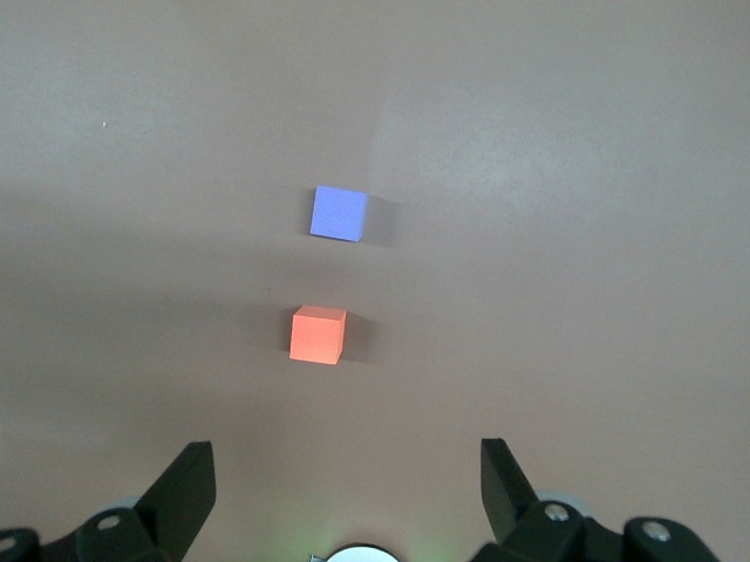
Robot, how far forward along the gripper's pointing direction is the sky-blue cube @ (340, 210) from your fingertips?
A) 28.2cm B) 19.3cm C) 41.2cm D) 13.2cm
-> C)
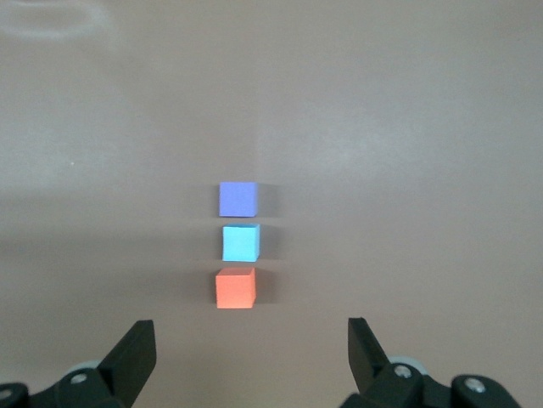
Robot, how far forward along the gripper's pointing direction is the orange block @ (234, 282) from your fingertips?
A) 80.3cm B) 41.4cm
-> B)
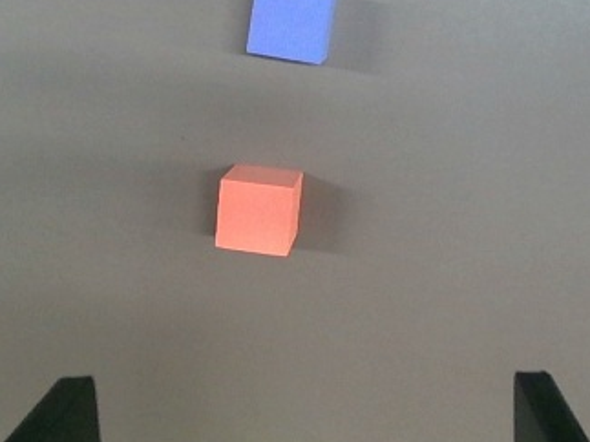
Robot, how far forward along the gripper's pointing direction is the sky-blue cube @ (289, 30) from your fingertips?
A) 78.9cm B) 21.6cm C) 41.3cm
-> C)
